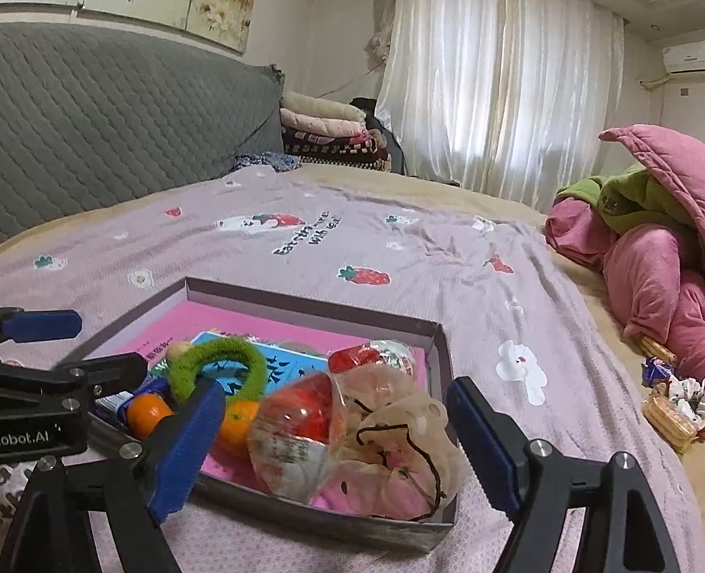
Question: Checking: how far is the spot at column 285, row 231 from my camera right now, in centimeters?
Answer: 59.4 centimeters

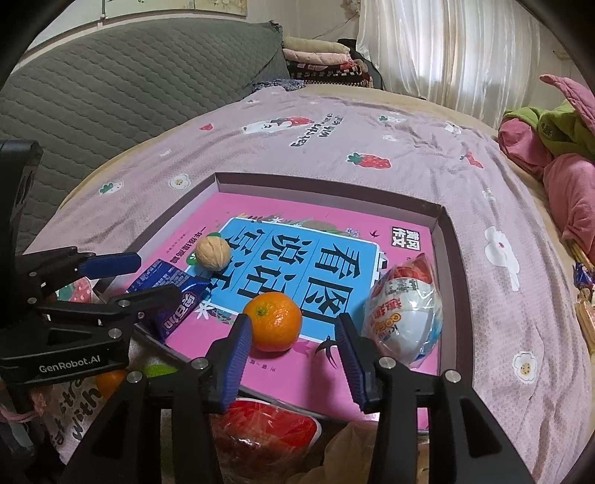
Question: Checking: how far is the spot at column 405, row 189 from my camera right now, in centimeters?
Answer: 29.4 centimeters

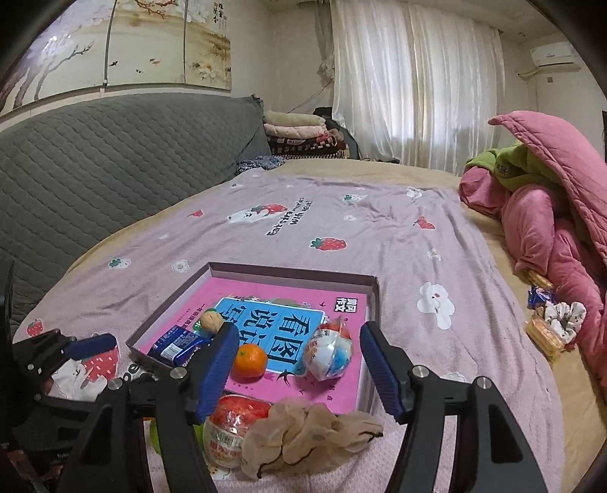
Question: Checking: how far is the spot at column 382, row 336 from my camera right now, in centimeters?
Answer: 10.0 centimeters

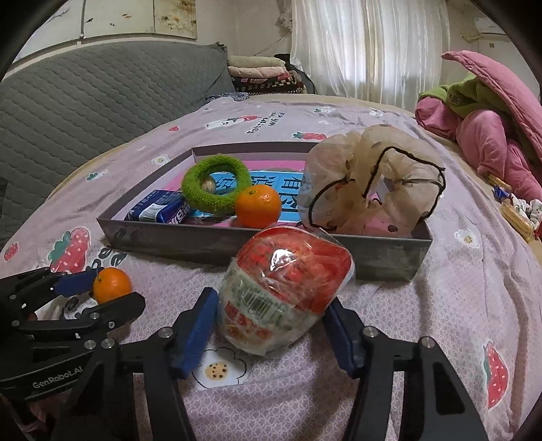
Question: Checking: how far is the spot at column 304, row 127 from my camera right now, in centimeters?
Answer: 47.1 centimeters

